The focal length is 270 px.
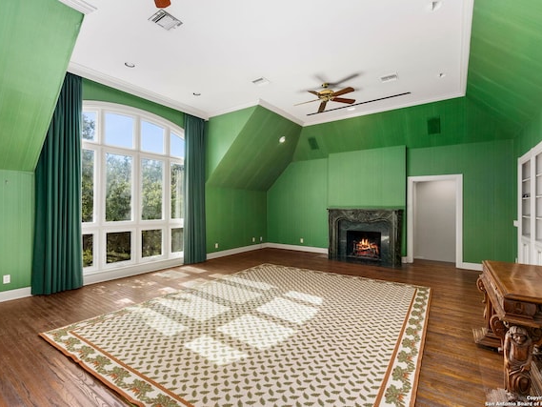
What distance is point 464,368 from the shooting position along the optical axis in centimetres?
240

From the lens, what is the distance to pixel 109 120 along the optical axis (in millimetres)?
4919

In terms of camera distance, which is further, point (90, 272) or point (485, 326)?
point (90, 272)

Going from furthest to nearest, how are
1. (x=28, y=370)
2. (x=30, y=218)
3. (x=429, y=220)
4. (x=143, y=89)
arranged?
(x=429, y=220)
(x=143, y=89)
(x=30, y=218)
(x=28, y=370)

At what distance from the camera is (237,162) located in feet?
22.2

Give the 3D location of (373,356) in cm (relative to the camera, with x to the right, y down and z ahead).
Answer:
(94, 140, 254)

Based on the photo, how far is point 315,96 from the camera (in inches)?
214

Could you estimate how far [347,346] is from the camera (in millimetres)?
2699

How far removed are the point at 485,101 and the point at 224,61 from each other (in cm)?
455

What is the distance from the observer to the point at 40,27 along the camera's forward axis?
2853mm

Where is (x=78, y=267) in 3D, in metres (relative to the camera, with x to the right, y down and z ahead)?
(-3.15, 1.04, 4.34)

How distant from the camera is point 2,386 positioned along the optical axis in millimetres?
2020

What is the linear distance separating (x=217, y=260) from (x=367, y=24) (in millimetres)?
5503

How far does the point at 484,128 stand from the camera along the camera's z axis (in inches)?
222

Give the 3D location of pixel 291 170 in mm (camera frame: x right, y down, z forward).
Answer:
(644, -1046, 8559)

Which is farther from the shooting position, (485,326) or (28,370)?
(485,326)

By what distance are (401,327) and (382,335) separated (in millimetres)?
355

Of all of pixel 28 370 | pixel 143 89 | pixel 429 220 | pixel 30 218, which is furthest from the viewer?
pixel 429 220

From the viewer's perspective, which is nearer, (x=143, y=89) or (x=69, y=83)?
(x=69, y=83)

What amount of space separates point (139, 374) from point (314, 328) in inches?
71.1

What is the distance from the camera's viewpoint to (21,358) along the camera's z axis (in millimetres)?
2383

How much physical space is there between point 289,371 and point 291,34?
3.61 m

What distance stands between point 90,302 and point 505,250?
7.64 meters
